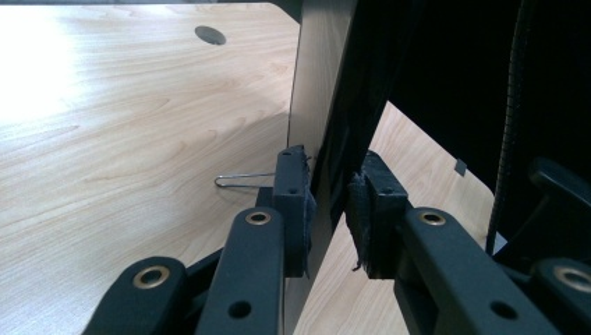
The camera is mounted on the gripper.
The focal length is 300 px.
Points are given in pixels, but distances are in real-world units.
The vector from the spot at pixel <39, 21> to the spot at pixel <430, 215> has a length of 44.8 centimetres.
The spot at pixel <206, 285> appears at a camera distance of 7.1 centimetres.
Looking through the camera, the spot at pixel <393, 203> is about 8.0 centimetres away.
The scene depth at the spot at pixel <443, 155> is 55.6 centimetres.
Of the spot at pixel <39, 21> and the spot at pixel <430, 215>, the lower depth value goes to the spot at pixel <430, 215>.
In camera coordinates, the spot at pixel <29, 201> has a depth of 22.3 centimetres.
